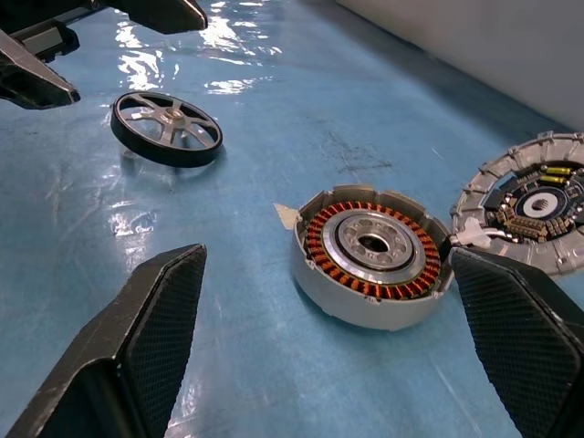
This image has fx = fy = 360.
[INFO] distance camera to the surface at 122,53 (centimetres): 44.4
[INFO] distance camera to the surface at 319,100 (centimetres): 41.4
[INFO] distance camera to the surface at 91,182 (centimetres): 25.2
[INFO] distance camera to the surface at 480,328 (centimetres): 8.7
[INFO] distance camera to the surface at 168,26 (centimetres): 17.6
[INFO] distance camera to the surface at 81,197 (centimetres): 24.0
